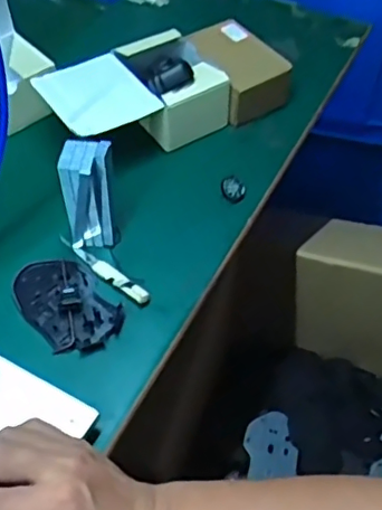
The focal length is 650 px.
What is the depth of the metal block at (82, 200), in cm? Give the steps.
Edges: (82, 139), (86, 246)
True size ≈ 10.2 cm
Apparent size = √((86 − 82)² + (246 − 139)²) = 107 px
Depth = focal length × true size / apparent size = 650 × 10.2 / 107 = 62.0 cm
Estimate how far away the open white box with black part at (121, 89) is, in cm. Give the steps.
Edges: (66, 127), (223, 71)
True size ≈ 18.7 cm
Apparent size = √((223 − 66)² + (127 − 71)²) = 167 px
Depth = focal length × true size / apparent size = 650 × 18.7 / 167 = 72.8 cm
